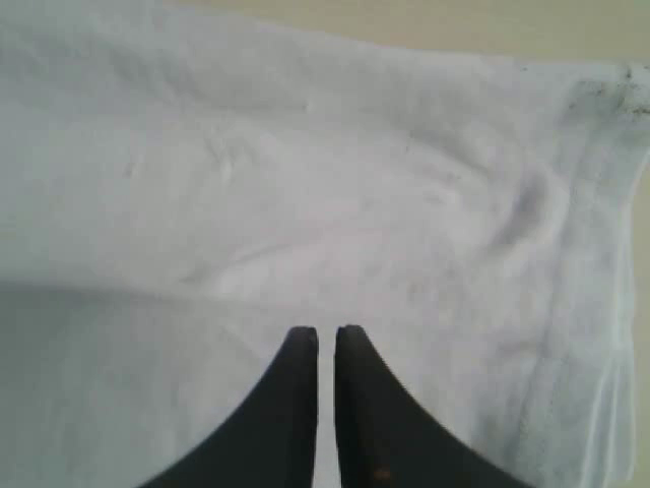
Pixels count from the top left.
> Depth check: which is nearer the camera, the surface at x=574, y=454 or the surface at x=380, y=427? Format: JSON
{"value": "surface at x=380, y=427"}
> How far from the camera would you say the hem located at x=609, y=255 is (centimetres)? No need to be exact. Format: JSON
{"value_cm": 18}
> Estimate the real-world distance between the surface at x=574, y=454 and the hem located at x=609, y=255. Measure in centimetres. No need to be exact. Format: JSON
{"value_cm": 7}
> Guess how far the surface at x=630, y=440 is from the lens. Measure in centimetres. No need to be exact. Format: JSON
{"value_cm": 17}
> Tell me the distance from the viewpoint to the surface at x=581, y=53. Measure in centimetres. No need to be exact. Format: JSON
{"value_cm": 19}
